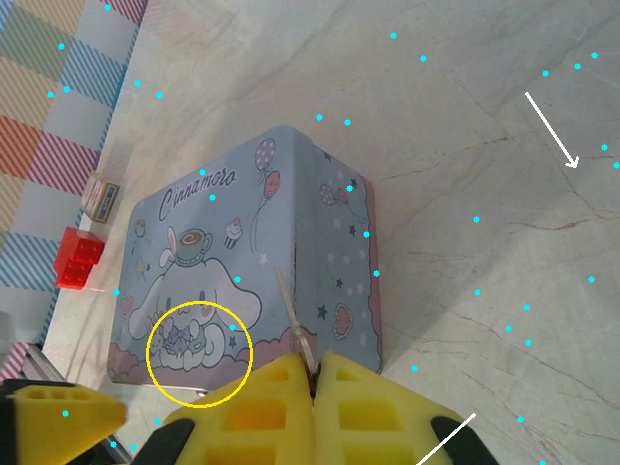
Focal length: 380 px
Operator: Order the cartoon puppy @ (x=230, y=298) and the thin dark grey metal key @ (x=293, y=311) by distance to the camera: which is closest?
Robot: the thin dark grey metal key
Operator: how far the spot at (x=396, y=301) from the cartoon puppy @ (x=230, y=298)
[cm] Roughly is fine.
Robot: 9 cm
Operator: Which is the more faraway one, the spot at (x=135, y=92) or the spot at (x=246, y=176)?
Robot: the spot at (x=135, y=92)
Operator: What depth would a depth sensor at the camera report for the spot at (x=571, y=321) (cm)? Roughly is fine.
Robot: 15 cm
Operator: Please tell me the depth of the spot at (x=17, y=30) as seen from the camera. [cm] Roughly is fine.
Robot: 60 cm
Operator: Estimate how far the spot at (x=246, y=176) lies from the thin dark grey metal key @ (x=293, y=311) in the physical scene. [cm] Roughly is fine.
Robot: 8 cm
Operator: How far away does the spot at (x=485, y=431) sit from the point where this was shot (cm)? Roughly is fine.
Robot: 16 cm
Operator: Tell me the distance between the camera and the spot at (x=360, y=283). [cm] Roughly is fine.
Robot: 20 cm
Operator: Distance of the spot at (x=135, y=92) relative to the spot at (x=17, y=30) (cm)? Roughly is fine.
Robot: 22 cm
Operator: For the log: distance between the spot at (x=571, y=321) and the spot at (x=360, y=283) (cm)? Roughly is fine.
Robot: 9 cm
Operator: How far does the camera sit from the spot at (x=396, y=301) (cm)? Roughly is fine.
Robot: 21 cm
